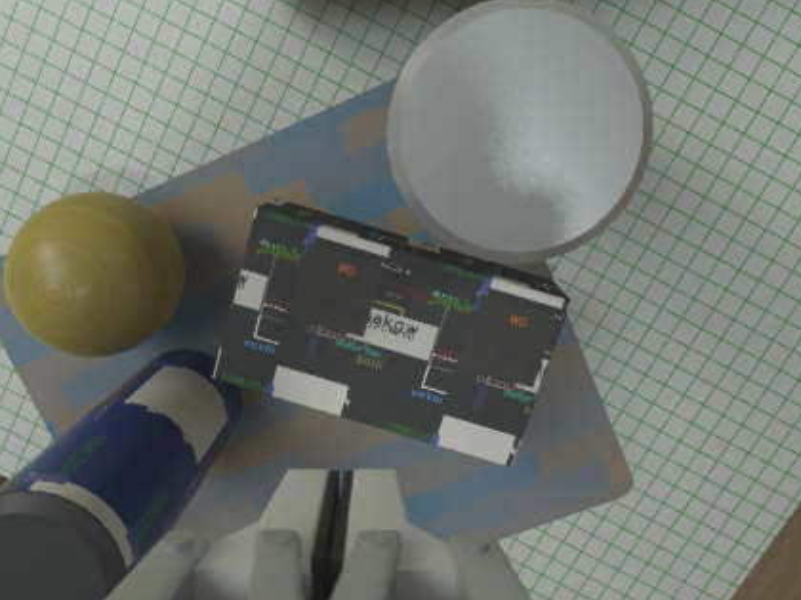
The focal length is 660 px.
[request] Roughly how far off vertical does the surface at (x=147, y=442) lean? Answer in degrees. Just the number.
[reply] 0
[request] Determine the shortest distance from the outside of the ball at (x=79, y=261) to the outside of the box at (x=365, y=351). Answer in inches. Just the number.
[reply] 0.9
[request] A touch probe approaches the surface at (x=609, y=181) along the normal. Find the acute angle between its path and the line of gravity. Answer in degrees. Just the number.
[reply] 0
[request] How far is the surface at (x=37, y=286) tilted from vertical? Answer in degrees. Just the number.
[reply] 78
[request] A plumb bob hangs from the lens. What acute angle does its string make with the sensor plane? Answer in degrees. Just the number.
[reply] 76
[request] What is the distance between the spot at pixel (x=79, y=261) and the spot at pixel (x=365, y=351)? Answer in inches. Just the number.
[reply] 4.5
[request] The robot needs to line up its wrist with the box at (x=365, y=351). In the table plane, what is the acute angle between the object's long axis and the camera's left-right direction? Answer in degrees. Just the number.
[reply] 17
